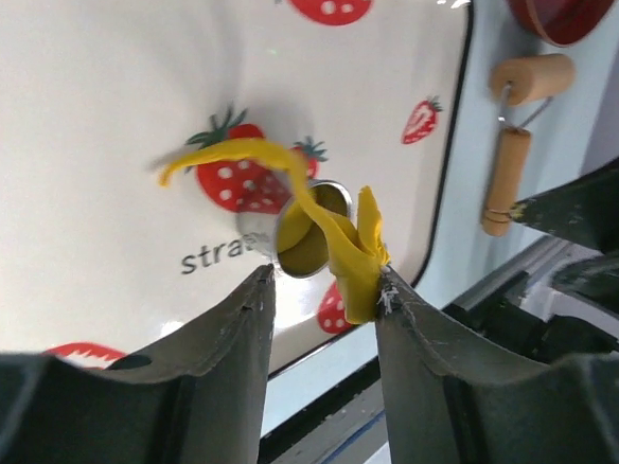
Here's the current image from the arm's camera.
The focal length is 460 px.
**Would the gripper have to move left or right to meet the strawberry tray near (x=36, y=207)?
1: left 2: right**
1

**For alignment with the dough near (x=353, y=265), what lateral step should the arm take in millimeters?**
right 9 mm

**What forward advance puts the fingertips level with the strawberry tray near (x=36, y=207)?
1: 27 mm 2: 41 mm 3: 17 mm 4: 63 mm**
2

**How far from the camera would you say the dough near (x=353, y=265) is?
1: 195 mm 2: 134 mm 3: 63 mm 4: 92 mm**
2

